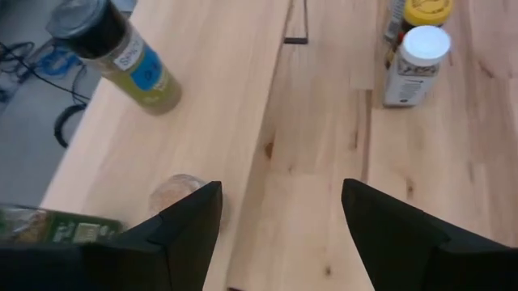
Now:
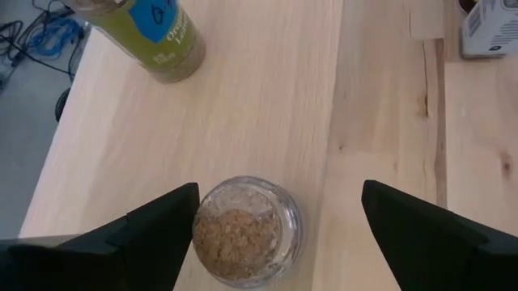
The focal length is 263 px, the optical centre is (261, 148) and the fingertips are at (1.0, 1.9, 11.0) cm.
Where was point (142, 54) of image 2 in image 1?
[136, 97]
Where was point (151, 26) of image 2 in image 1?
[144, 81]
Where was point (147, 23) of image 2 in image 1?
[141, 80]
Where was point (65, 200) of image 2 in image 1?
[73, 193]
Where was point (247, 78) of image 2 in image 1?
[206, 115]
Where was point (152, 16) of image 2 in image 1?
[144, 76]
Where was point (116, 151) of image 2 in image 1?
[113, 161]
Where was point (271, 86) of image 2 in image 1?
[222, 121]
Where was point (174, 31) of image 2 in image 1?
[158, 84]
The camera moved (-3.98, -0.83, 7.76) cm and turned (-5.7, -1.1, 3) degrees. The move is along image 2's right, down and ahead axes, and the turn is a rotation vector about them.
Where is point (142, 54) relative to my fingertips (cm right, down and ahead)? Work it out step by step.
In image 1: (136, 97)
Lens distortion: small
Without the rotation = (136, 97) rotated by (5.7, 1.1, -3) degrees = (136, 76)
Shift in y = 76 - 54 = 22 px
Pixels from centre = 76 - 148 = -72 px
Depth = (focal length * move down - pixels from centre * move ahead) / shift = (263 * (-0.83) - (-72) * 7.76) / 22 = (-218.29 - (-558.72)) / 22 = 340.43 / 22 = 15.5 cm
Right of the camera = (x - centre x) * depth / focal length = (142 - 261) * 15.5 / 263 = -7.0 cm
Down from the camera = (y - centre y) * depth / focal length = (54 - 148) * 15.5 / 263 = -5.5 cm
From the fingertips = (right, down, depth) - fingertips = (-7.0, -5.5, 15.5) - (1.0, 1.9, 11.0) = (-8.0, -7.4, 4.5) cm
Would closing now pinch that exact spot? no
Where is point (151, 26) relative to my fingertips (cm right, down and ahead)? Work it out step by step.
In image 1: (144, 81)
Lens distortion: small
Without the rotation = (144, 81) rotated by (5.7, 1.1, -3) degrees = (143, 59)
Shift in y = 59 - 26 = 33 px
Pixels from centre = 59 - 148 = -89 px
Depth = (focal length * move down - pixels from centre * move ahead) / shift = (263 * (-0.83) - (-89) * 7.76) / 33 = (-218.29 - (-690.64)) / 33 = 472.35 / 33 = 14.3 cm
Right of the camera = (x - centre x) * depth / focal length = (151 - 261) * 14.3 / 263 = -6.0 cm
Down from the camera = (y - centre y) * depth / focal length = (26 - 148) * 14.3 / 263 = -6.6 cm
From the fingertips = (right, down, depth) - fingertips = (-6.0, -6.6, 14.3) - (1.0, 1.9, 11.0) = (-7.0, -8.5, 3.3) cm
Would closing now pinch that exact spot? no
